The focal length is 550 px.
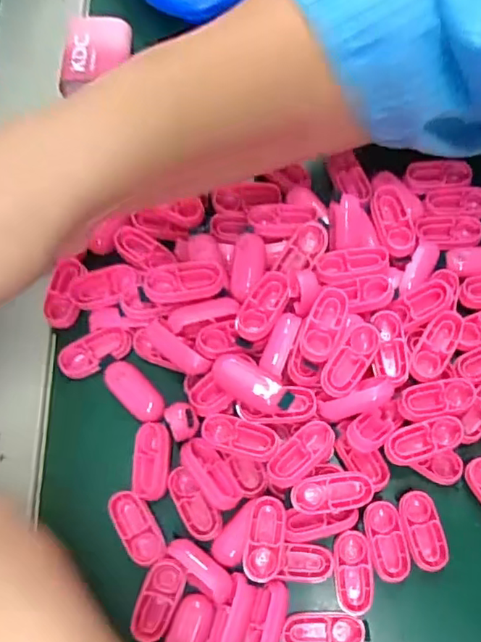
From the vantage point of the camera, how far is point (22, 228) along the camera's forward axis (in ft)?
0.66

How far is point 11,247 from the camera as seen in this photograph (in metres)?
0.20

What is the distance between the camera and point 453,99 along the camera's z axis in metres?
0.24

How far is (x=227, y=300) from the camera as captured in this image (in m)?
0.26

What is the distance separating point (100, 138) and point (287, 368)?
110mm

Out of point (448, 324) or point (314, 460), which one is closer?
point (314, 460)

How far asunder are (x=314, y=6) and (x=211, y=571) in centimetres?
22.0

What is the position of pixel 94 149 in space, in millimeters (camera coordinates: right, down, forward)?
(-46, -51, 205)

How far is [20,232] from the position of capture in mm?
202

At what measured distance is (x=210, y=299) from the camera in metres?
0.26

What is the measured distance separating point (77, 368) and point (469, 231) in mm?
203

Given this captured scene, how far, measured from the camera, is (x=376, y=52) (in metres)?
0.23

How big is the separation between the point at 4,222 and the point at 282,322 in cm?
11.1

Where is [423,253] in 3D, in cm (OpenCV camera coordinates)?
(9.0, -2.8, 27.0)

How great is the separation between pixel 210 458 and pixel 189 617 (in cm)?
6.7

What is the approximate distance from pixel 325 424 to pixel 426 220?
120mm

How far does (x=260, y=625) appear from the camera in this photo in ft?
0.68

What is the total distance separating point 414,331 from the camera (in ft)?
0.84

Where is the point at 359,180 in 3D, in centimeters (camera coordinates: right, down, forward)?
(6.3, -6.6, 29.8)
